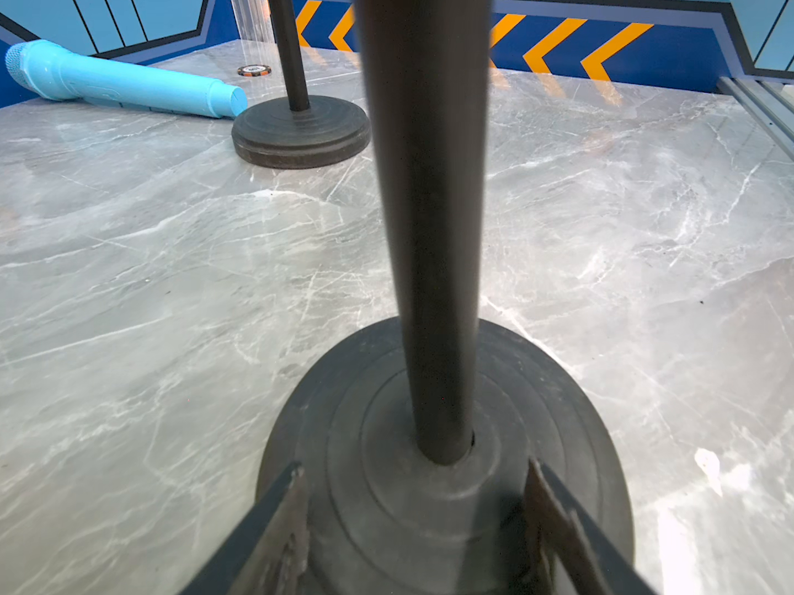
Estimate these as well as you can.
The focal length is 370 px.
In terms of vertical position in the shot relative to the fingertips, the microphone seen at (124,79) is further up.
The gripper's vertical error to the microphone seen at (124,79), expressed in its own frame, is 8.1cm up.
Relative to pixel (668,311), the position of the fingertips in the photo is lower.
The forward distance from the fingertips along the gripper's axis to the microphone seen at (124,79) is 31.9cm.
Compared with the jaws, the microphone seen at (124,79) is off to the left.
